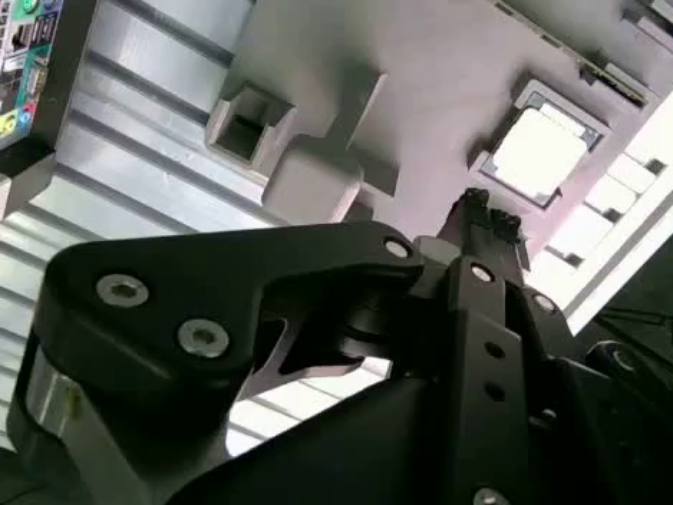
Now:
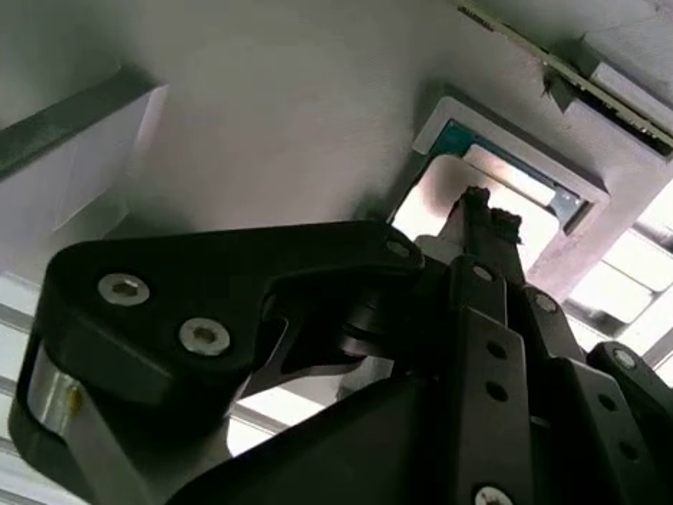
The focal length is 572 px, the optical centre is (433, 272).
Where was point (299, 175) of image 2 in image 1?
[448, 122]
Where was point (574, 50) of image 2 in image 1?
[594, 56]
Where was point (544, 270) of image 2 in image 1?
[576, 177]
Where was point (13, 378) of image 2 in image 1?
hidden
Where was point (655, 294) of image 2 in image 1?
[638, 195]
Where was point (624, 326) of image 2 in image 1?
[621, 216]
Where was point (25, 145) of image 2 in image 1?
[362, 96]
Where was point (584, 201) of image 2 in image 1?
[600, 134]
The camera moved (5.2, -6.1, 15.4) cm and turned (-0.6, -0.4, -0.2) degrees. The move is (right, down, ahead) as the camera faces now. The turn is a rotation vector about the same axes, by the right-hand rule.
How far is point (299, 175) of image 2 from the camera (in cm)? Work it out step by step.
Match in image 1: (448, 122)
Lens distortion: small
Corrected for the turn = (448, 122) rotated by (0.6, 0.4, 0.2) degrees = (453, 116)
Disparity in x = 453 - 299 = 154 px
Pixels from centre = 453 - 433 = 20 px
Depth = (focal length × move right - pixels from centre × move ahead) / disparity = (572 × 5.2 - 20 × 15.4) / 154 = (2974.4 - 308) / 154 = 2666.4 / 154 = 17.3 cm
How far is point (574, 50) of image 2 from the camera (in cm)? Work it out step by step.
Match in image 1: (594, 56)
Lens distortion: small
Corrected for the turn = (594, 56) rotated by (0.6, 0.4, 0.2) degrees = (600, 49)
Disparity in x = 600 - 574 = 26 px
Pixels from centre = 600 - 433 = 167 px
Depth = (focal length × move right - pixels from centre × move ahead) / disparity = (572 × 5.2 - 167 × 15.4) / 26 = (2974.4 - 2571.8) / 26 = 402.6 / 26 = 15.5 cm
